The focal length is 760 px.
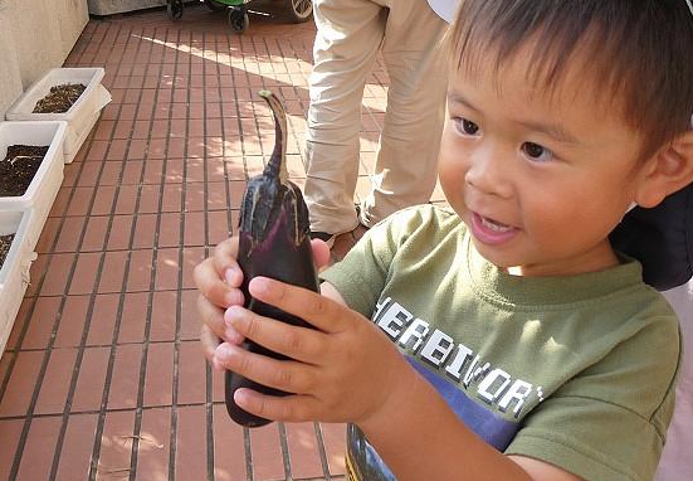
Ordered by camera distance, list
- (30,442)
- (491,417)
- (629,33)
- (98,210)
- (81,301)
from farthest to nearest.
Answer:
(98,210) → (81,301) → (30,442) → (491,417) → (629,33)

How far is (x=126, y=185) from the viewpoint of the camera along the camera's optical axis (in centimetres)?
475

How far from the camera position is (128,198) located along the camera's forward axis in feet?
15.0

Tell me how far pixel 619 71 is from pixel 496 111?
155 millimetres

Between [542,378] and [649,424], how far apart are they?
0.15 m

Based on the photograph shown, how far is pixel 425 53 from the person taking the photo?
353cm

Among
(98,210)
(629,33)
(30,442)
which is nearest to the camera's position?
(629,33)

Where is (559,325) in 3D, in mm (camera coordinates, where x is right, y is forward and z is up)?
(318, 1125, -127)

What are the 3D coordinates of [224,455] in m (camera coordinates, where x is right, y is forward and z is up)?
(-0.44, 2.76, -0.78)

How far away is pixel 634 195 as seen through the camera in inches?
40.6

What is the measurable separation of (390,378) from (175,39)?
7643mm

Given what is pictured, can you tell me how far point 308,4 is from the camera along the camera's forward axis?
886 cm

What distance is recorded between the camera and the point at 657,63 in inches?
36.2

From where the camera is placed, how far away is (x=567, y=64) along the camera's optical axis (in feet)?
3.00

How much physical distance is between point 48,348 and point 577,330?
2.74m

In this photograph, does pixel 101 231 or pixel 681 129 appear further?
pixel 101 231

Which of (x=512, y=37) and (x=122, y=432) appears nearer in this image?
(x=512, y=37)

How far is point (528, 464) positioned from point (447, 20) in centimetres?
268

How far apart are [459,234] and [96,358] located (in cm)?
234

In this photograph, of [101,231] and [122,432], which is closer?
[122,432]

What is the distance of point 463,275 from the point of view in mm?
1255

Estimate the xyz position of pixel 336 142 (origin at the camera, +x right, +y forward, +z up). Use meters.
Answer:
(-0.05, 3.60, 0.46)

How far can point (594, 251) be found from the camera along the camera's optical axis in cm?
116
